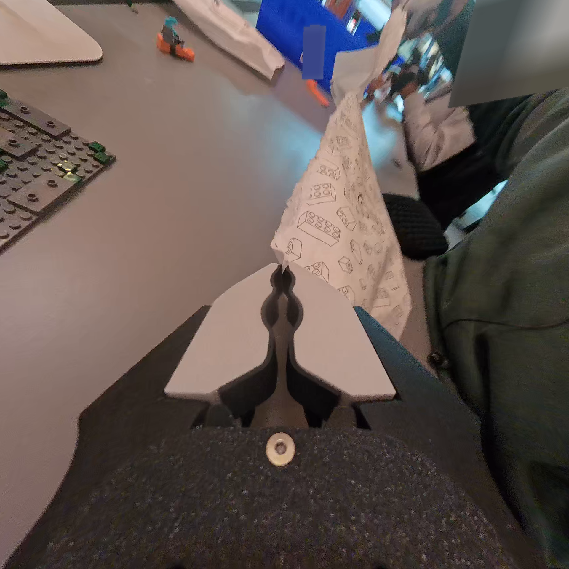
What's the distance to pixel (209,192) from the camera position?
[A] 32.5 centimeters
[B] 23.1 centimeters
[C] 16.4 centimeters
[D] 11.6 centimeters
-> [B]
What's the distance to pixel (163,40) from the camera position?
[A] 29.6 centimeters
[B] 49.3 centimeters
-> [A]
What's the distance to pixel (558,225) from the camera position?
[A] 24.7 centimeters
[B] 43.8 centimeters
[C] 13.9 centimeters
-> [A]
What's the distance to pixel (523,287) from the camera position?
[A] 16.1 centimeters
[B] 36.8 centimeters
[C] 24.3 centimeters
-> [C]
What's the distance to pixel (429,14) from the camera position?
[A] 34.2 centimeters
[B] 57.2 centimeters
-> [A]
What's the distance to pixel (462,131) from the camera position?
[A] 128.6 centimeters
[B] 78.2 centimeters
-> [B]
